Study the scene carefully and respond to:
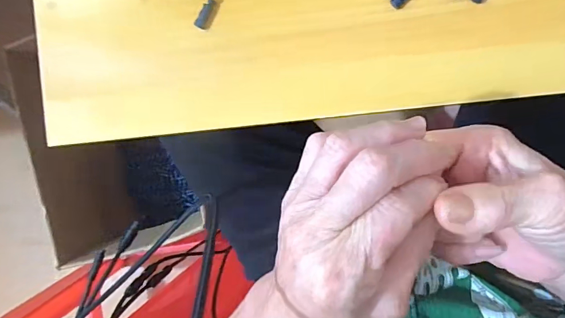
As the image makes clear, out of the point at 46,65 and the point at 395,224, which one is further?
the point at 46,65

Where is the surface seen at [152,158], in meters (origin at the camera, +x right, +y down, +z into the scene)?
(-0.131, 0.000, 0.422)

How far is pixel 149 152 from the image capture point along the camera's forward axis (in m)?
0.420

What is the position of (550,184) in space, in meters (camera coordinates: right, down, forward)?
(0.123, 0.012, 0.180)

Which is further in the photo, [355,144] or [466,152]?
[466,152]

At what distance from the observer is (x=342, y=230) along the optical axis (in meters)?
0.172

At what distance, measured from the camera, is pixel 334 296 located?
0.166 meters

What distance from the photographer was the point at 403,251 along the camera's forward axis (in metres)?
0.190

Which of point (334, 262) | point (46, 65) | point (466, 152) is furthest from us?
point (46, 65)

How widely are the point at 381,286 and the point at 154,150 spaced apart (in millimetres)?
300

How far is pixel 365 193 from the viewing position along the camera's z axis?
0.556 feet

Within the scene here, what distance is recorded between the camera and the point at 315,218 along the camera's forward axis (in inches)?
6.98

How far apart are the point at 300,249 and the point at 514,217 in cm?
9.8

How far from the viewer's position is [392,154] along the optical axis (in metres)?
0.170

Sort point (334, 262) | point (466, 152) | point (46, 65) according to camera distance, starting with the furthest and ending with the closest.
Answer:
point (46, 65) > point (466, 152) > point (334, 262)

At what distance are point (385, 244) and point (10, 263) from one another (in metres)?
1.860

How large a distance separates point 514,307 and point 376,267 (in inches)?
6.28

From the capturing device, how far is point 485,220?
17.8 cm

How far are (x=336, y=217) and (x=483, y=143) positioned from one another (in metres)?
0.103

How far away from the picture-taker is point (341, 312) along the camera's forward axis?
6.66 inches

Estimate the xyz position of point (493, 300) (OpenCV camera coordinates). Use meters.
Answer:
(0.145, 0.097, 0.273)
